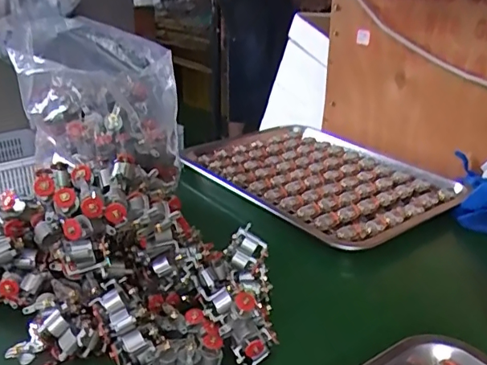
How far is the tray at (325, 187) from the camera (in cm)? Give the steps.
Edge pixels: (183, 153), (467, 194)
Real span ≈ 40.1 cm
Span in the image = √((467 − 183)² + (194 − 153)²) = 287 px
Focal length ≈ 510 px
Distance = focal length × real span / span in the image = 510 × 40.1 / 287 = 71.3 cm
